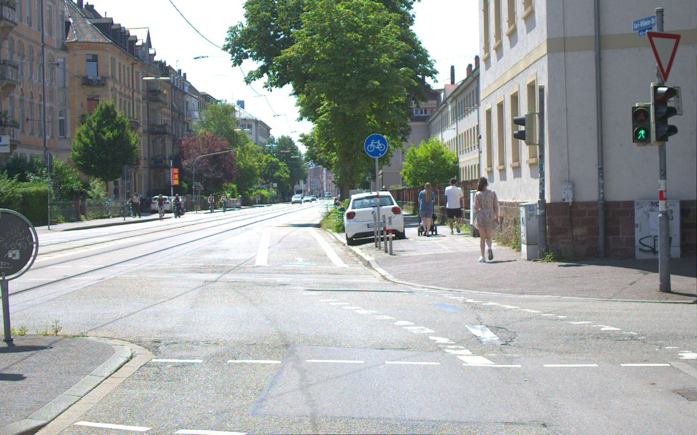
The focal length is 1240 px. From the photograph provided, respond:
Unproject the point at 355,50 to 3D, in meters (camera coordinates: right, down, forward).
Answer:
(0.38, -6.65, 51.25)

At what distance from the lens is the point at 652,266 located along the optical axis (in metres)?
21.2

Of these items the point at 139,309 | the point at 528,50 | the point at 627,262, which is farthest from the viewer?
the point at 528,50

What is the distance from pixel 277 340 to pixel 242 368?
176cm

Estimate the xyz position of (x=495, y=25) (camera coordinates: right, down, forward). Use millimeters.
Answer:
(4068, -5077, 33820)

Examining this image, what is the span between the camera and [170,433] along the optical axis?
8.03m

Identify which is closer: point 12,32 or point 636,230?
point 636,230

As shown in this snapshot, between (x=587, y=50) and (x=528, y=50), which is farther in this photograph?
(x=528, y=50)

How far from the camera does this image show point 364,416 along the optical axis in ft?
28.0

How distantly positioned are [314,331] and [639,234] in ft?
35.4

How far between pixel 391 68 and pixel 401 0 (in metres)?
12.2

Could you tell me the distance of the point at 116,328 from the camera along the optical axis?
13587 mm

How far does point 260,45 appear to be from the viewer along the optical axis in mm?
61232

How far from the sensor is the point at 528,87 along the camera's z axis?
27.4 m

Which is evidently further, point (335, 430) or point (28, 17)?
point (28, 17)

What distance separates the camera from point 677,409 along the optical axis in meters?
9.00

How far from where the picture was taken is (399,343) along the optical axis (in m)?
12.5

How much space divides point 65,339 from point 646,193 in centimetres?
1346

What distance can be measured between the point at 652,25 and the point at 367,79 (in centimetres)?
3255

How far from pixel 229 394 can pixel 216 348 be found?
2.54 m

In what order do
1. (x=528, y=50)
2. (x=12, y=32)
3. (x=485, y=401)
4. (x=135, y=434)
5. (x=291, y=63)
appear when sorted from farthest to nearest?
1. (x=12, y=32)
2. (x=291, y=63)
3. (x=528, y=50)
4. (x=485, y=401)
5. (x=135, y=434)

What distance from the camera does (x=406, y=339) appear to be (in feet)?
42.3

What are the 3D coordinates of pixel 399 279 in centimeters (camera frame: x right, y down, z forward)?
(98, 122, 2290)
